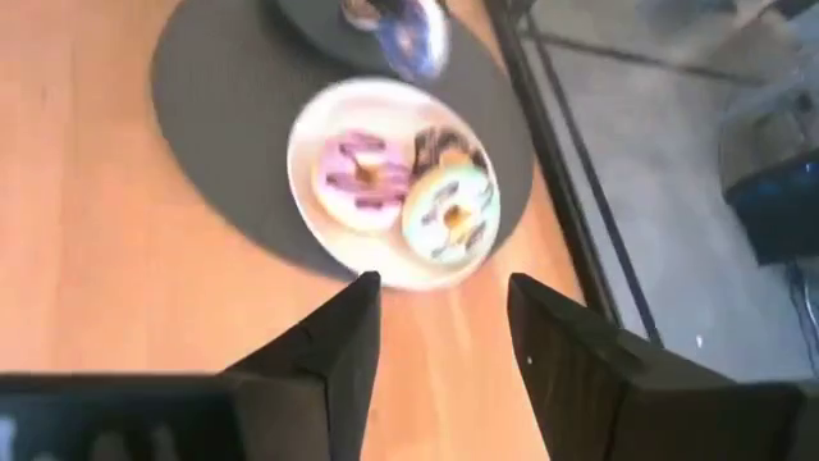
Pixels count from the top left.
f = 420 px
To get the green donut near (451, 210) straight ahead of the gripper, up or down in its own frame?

It's down in the gripper's frame.

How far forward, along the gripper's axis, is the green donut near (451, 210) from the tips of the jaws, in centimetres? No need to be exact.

22 cm or so.

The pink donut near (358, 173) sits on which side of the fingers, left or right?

Confirmed: left.

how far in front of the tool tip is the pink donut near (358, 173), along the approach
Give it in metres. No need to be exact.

Something like 0.23 m.

